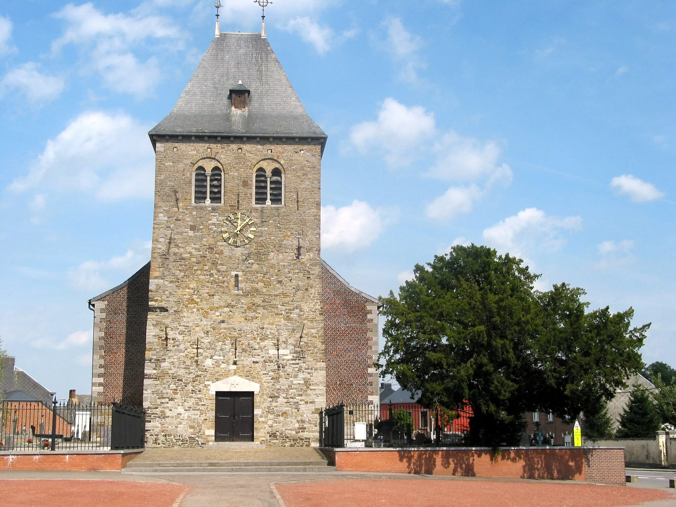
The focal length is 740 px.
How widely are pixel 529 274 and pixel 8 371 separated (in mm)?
39743

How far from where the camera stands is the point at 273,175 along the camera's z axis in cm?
2653

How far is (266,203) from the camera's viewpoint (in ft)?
85.9

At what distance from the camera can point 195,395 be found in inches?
965

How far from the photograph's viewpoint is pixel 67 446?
68.0ft

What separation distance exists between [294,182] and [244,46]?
21.3 ft

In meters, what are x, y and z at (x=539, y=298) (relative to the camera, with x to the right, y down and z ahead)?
(6.03, 1.36, 22.20)

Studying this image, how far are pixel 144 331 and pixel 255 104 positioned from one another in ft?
30.7

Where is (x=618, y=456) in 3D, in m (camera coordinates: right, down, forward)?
(7.92, 5.76, 20.97)

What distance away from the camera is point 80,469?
18.6 metres

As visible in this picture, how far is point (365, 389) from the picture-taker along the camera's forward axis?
28062 mm

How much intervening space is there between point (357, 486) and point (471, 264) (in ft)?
37.0

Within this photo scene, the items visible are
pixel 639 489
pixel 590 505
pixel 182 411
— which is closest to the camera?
pixel 590 505

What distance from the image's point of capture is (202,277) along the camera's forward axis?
82.9 feet

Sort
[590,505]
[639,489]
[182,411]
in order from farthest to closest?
[182,411] → [639,489] → [590,505]

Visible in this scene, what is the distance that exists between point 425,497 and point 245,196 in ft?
48.5

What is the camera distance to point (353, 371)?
1112 inches

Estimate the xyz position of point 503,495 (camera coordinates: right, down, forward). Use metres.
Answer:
(3.30, 4.85, 14.82)

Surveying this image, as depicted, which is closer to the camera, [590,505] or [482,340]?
[590,505]

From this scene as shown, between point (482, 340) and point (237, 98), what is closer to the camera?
point (482, 340)

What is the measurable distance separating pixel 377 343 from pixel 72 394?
98.9 feet

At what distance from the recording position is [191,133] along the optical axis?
2616cm
